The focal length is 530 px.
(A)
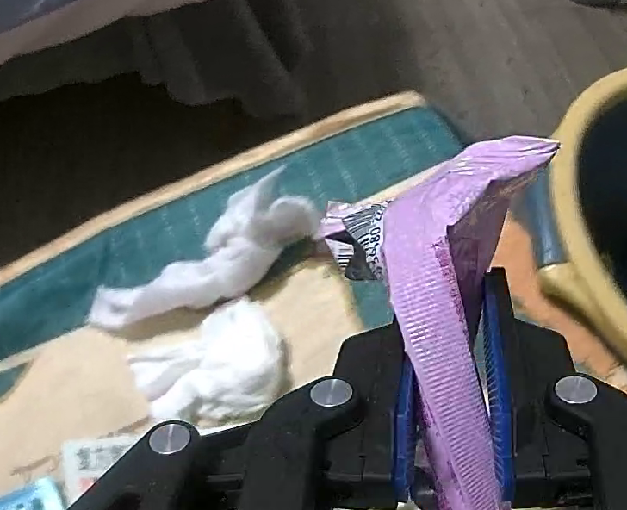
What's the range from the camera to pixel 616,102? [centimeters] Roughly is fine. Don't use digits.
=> Thirty centimetres.
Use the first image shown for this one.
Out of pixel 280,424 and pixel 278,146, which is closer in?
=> Pixel 280,424.
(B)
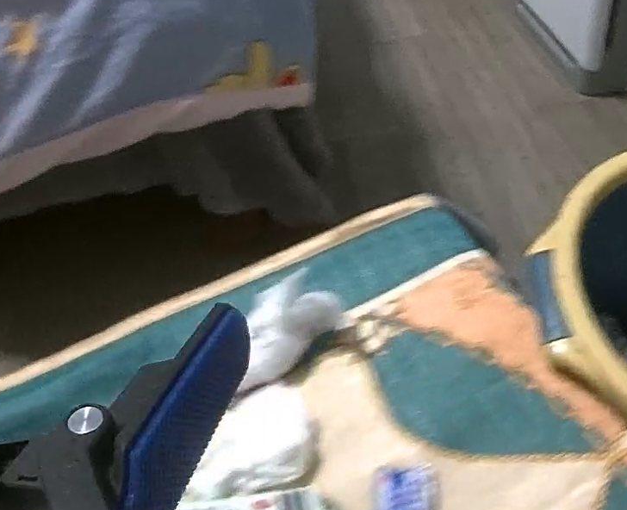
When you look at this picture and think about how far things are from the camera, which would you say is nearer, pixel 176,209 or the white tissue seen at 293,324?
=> The white tissue seen at 293,324.
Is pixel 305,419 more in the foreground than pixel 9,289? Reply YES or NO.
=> YES.
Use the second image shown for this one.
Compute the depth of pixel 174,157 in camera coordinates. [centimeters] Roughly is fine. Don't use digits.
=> Fifty-two centimetres.
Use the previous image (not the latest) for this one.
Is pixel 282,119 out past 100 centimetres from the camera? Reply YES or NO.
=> NO.
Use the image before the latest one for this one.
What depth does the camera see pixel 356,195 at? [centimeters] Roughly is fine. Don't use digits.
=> Thirty-one centimetres.
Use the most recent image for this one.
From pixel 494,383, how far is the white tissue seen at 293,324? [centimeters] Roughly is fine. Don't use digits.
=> Twelve centimetres.
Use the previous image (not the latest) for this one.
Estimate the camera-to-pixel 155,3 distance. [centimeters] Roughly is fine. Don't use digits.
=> Thirty-six centimetres.
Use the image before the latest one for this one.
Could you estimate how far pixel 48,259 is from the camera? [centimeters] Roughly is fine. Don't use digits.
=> Thirty-one centimetres.
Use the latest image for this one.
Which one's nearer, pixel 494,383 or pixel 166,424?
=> Pixel 166,424.
